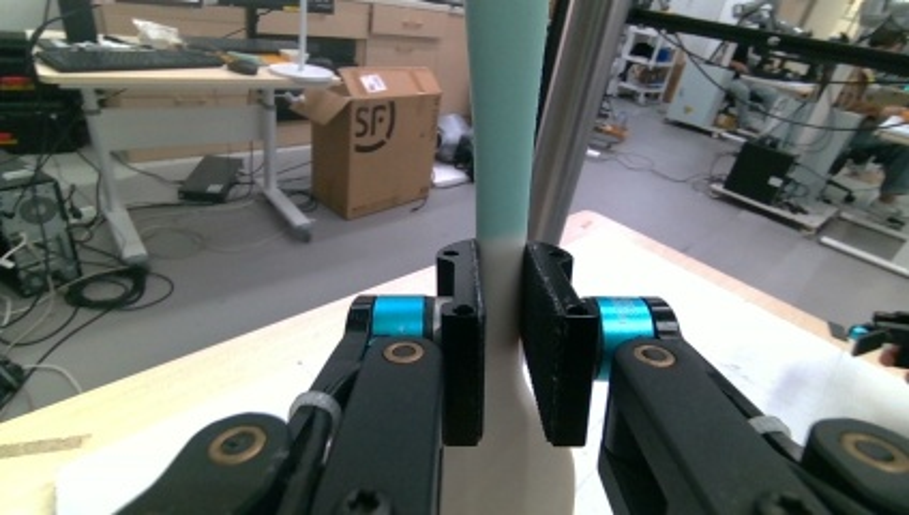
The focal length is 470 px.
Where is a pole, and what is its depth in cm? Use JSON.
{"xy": [575, 106], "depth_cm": 16.2}
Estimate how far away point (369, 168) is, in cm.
204.7
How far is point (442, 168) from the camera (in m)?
2.73
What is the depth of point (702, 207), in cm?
304.1
